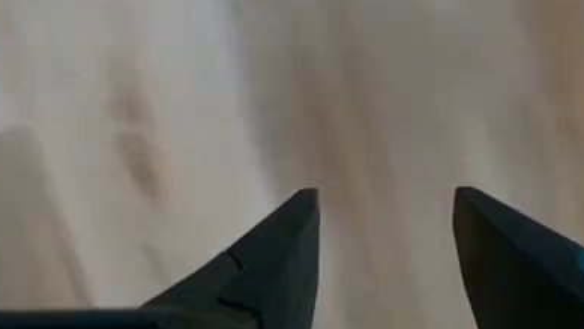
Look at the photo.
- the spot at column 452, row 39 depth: 8.2 inches
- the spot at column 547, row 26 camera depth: 8.1 inches
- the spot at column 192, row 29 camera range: 8.5 inches
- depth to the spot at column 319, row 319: 8.9 inches
